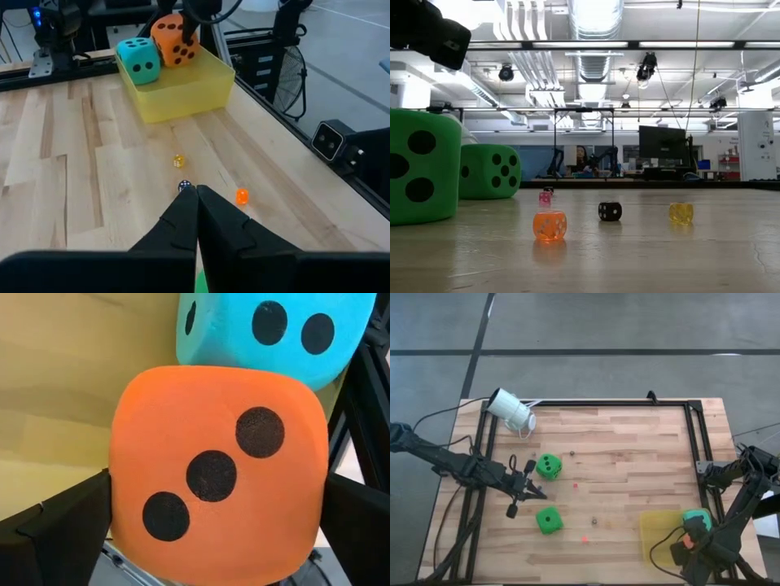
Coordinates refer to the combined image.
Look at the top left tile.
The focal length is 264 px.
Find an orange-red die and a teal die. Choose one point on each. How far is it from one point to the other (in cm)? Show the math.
Orange-red die: pixel (176, 41), depth ≈ 53.8 cm
Teal die: pixel (140, 59), depth ≈ 55.6 cm
Gap in the image plane ≈ 8.4 cm
Depth gap = 55.6 - 53.8 = 1.8 cm
Distance = sqrt(gap in the image plane^2 + depth gap^2) = sqrt(8.4^2 + 1.8^2) = 8.6 cm
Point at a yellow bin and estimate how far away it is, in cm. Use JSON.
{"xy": [188, 96], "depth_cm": 46.3}
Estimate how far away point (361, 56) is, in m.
2.812
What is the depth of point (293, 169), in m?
0.375
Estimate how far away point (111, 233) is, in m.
0.306
